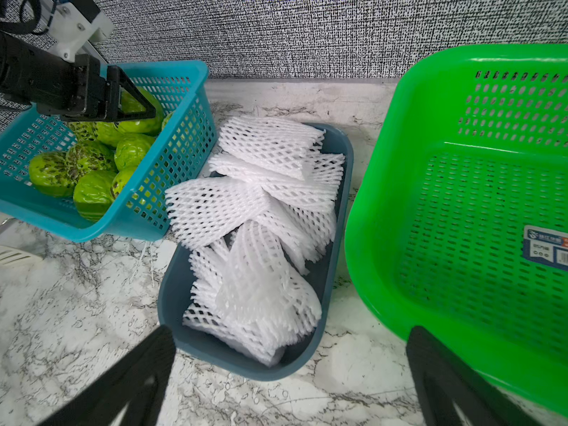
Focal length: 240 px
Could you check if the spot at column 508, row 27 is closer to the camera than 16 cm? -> no
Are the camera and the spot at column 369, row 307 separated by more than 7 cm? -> yes
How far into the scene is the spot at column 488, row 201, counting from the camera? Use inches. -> 9.7 in
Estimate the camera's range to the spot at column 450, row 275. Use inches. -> 9.0 in
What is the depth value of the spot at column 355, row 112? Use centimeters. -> 36.3 cm
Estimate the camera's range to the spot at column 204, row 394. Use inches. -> 10.0 in
